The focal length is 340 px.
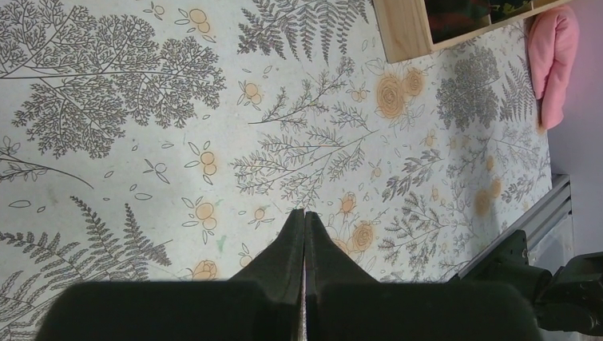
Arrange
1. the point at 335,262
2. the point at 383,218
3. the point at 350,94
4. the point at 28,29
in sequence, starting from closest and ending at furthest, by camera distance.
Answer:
1. the point at 335,262
2. the point at 28,29
3. the point at 350,94
4. the point at 383,218

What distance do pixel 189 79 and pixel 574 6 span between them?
25.25 inches

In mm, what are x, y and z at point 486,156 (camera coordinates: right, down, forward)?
(250, -18, 453)

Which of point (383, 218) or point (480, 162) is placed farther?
point (480, 162)

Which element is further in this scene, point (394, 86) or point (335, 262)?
point (394, 86)

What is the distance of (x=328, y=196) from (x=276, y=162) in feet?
0.198

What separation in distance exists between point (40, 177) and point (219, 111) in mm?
110

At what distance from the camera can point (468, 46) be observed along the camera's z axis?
0.419m

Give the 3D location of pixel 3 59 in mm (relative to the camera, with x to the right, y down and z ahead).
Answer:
(-152, -57, 179)

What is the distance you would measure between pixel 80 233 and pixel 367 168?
0.233 metres

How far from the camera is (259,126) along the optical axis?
0.858ft

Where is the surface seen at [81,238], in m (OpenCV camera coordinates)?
(-0.127, 0.039, 0.200)

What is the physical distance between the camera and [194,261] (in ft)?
0.778

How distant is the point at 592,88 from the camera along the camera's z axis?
558 mm

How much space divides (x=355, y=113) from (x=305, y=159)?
70 millimetres

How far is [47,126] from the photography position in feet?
0.622

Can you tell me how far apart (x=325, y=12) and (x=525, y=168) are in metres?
0.420

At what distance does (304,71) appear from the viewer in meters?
0.283

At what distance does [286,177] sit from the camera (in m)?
0.276

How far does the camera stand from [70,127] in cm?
19.5

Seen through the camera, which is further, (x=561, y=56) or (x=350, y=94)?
(x=561, y=56)

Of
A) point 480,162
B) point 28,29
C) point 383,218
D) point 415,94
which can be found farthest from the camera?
point 480,162

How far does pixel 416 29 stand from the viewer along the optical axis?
29.4cm
